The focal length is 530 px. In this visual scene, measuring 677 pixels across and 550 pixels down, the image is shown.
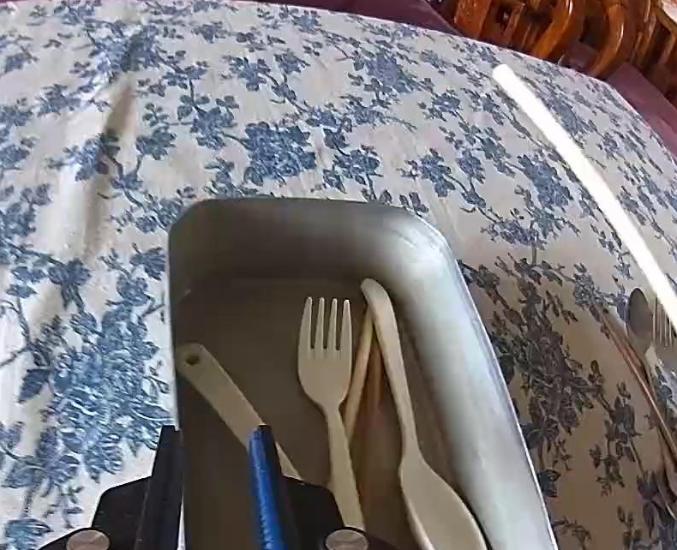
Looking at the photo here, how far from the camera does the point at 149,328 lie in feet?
0.733

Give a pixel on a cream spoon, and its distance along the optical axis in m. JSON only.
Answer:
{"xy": [434, 492], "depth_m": 0.195}

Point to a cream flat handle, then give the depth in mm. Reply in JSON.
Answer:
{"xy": [219, 389], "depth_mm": 195}

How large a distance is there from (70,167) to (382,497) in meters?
0.246

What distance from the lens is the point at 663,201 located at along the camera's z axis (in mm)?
490

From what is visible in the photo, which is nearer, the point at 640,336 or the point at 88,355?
the point at 88,355

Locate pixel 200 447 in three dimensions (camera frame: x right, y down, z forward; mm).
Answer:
(-52, 68, 194)

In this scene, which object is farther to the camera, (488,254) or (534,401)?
(488,254)

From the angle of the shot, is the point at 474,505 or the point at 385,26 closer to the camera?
the point at 474,505

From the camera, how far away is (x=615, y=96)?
68.6cm

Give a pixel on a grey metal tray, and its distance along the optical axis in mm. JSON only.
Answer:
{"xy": [447, 343], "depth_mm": 229}

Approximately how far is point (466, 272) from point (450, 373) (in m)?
0.098

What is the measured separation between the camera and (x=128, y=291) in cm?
23.3

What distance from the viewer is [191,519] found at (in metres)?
0.174

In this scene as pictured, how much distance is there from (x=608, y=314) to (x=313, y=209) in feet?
0.750

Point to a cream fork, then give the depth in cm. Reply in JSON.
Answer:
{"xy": [326, 363], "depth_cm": 22.9}

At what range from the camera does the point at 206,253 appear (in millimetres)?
223

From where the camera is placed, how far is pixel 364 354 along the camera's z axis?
0.238 meters

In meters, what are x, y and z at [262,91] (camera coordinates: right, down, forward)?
(-0.053, -0.141, 0.384)

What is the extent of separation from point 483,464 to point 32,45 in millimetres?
451

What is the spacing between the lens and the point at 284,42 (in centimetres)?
45.7
